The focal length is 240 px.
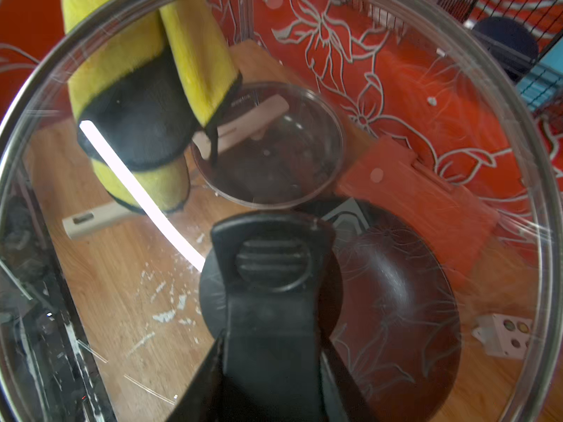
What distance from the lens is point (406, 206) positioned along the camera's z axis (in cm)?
46.5

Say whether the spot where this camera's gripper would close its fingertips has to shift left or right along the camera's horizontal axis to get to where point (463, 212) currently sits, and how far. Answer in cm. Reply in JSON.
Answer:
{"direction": "right", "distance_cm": 35.2}

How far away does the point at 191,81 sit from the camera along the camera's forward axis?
0.561ft

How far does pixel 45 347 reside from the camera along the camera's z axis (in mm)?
370

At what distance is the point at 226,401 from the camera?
70 millimetres

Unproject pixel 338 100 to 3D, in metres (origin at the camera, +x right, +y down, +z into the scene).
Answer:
(0.159, -0.293, 0.668)

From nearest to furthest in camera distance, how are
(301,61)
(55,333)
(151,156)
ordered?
(151,156), (55,333), (301,61)

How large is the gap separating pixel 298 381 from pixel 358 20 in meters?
0.652

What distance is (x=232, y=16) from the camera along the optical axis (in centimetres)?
74.2

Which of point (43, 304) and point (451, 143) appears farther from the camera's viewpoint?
point (451, 143)

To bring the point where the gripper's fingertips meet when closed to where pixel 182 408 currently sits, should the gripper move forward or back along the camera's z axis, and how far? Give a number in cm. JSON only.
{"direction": "back", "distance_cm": 3.6}

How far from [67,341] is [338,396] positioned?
1.655 feet

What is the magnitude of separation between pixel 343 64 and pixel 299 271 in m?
0.657

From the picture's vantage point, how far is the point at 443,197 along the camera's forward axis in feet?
1.572

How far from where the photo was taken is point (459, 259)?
42.6 centimetres

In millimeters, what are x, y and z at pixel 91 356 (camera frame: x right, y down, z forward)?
(-304, 217, 369)

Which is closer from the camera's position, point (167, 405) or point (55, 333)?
point (167, 405)

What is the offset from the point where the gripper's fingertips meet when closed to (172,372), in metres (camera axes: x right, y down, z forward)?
(-0.168, 0.187, 0.272)

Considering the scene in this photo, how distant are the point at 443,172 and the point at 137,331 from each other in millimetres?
685

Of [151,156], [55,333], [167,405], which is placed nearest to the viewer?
[151,156]

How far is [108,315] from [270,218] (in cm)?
46.7

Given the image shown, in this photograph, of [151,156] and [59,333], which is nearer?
[151,156]

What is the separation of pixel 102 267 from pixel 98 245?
4.6 centimetres

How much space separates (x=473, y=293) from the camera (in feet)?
1.500

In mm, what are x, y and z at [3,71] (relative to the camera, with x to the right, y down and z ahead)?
(-617, -288, 489)

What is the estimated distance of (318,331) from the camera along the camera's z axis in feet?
0.256

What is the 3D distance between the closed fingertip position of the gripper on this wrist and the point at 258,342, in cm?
2.4
